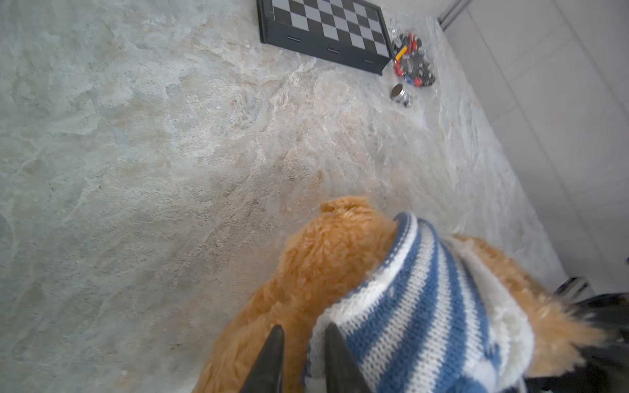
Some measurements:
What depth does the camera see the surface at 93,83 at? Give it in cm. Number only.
24.1
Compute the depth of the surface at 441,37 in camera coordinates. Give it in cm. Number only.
60.7
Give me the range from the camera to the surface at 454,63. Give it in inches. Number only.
23.3
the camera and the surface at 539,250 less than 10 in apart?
No.
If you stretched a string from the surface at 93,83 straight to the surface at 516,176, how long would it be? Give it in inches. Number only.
34.3
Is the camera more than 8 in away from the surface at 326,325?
No.
